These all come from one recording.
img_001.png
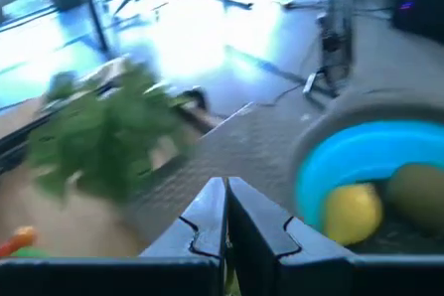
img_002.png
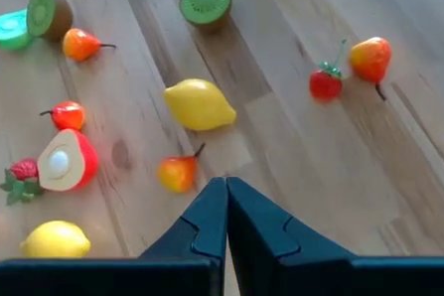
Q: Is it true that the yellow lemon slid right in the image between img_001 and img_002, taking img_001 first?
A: no
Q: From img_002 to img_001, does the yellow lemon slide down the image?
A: yes
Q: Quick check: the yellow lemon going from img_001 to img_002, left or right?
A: left
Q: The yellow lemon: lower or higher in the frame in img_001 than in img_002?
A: lower
